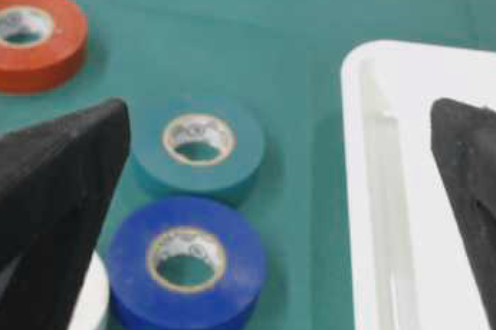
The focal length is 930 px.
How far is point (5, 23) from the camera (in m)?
0.52
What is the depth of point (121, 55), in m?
0.55
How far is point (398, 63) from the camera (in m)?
0.52
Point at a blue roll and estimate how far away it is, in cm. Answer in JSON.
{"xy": [183, 317], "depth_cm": 40.1}
